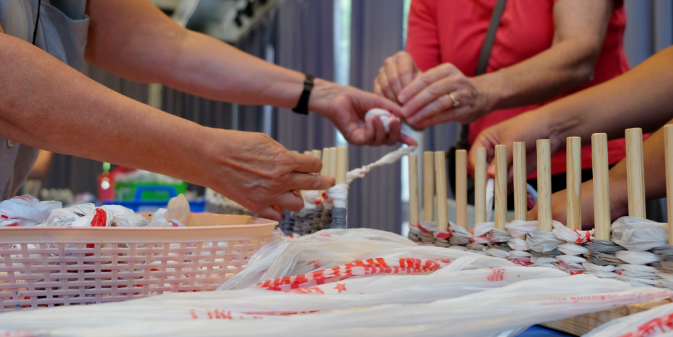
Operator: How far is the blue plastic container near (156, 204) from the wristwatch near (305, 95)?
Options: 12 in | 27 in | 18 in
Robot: 27 in
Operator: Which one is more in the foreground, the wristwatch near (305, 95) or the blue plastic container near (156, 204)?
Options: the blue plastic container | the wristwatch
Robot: the wristwatch
